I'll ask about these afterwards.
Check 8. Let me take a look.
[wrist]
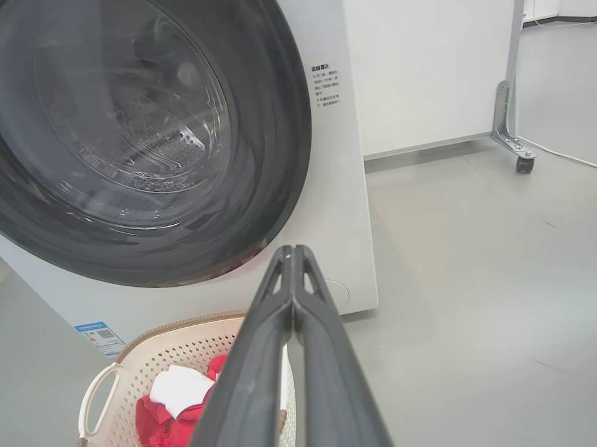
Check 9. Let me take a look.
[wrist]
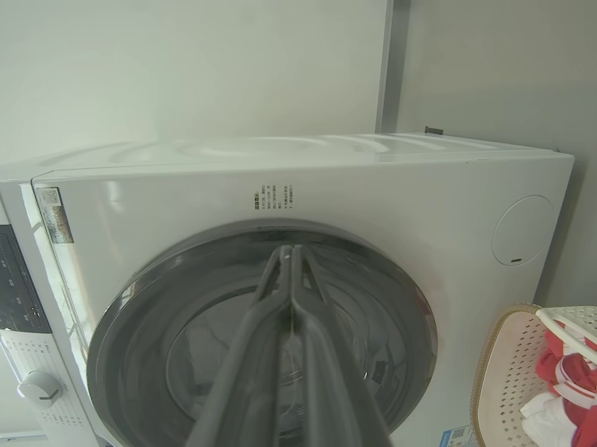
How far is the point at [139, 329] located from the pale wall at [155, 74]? Around 0.730 m, point to point.
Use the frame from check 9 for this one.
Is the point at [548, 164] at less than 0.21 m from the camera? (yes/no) No.
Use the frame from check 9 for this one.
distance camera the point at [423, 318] The point at [423, 318] sits about 0.425 m away.
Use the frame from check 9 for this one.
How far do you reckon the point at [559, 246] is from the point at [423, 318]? Straight line: 0.265 m.
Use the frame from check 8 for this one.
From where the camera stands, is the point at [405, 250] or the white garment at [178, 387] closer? The white garment at [178, 387] is nearer the lens.
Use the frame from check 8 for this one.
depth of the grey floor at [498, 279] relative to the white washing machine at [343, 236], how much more Just about 0.132 m.
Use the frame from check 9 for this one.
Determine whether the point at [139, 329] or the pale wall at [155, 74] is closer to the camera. It's the point at [139, 329].
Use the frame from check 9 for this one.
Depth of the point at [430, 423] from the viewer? Estimated at 0.543 m.
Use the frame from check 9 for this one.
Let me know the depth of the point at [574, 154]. Close to 0.453 m.
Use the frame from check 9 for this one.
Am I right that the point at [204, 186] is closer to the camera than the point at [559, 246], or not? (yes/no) Yes.
